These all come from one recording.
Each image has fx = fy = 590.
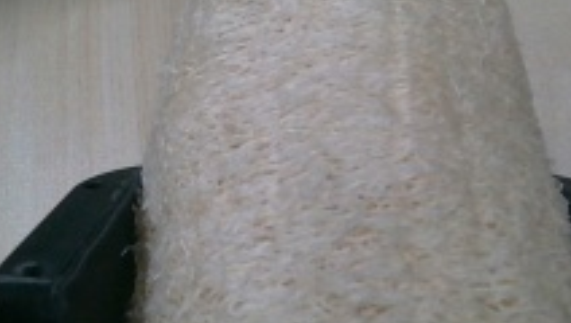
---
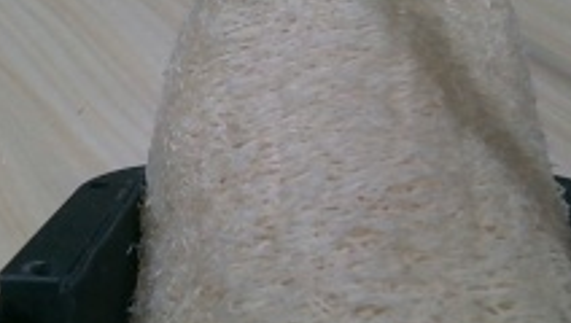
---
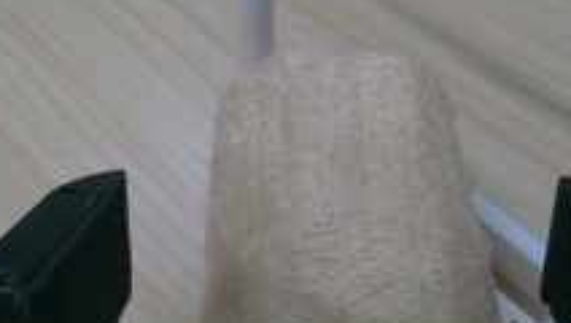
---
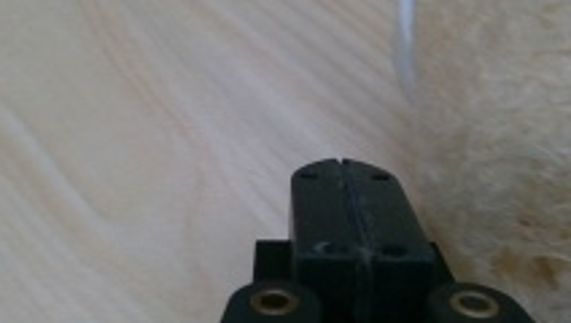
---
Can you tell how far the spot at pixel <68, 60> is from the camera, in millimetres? 160
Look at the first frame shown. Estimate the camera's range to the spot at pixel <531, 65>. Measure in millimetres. 141
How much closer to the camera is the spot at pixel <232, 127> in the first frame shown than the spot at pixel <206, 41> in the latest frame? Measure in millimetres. 92
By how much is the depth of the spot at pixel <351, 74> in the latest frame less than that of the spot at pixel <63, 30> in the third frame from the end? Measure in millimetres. 60
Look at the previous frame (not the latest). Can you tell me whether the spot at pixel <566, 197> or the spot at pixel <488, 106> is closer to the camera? spot at pixel <566, 197>
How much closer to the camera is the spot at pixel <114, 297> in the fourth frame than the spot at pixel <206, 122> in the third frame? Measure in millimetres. 71
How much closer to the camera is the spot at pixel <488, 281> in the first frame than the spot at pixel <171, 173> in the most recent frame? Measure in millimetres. 83
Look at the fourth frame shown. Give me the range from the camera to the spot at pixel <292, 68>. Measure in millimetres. 155
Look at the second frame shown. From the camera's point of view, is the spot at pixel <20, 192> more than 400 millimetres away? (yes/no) No
